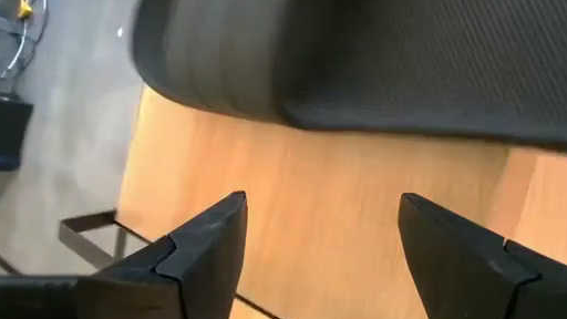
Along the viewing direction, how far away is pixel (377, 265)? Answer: 27.8 cm
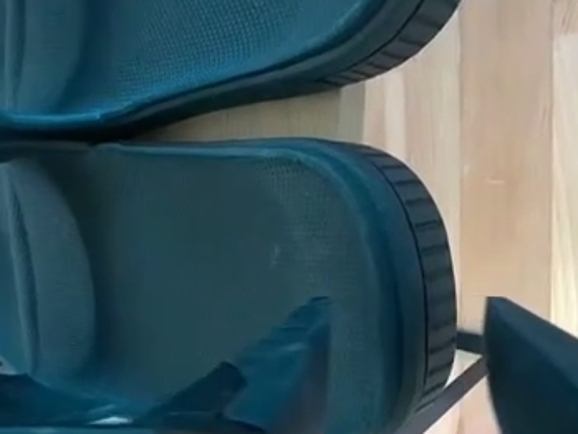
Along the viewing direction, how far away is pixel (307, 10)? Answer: 11.7 cm
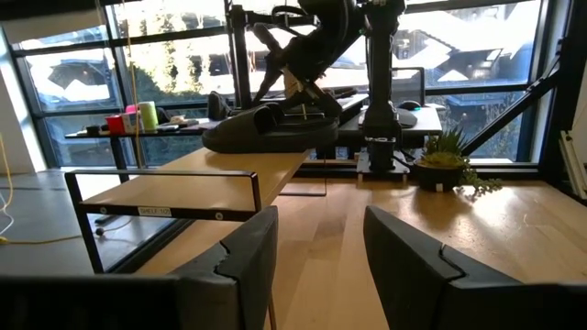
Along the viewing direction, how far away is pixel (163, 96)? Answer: 318.5 cm
